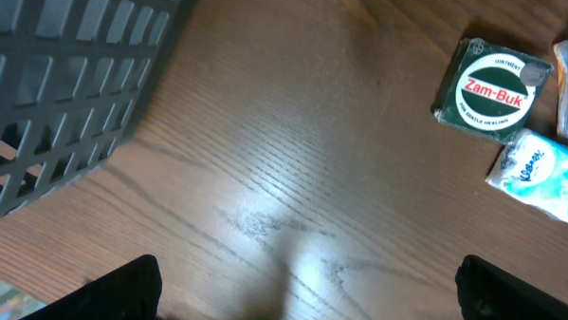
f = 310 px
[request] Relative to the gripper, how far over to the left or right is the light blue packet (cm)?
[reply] right 18.6 cm
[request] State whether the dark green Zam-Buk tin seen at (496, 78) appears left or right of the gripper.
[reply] right
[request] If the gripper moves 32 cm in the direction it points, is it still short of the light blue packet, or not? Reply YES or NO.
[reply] NO
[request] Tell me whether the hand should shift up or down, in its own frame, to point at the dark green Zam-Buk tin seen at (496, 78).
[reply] up
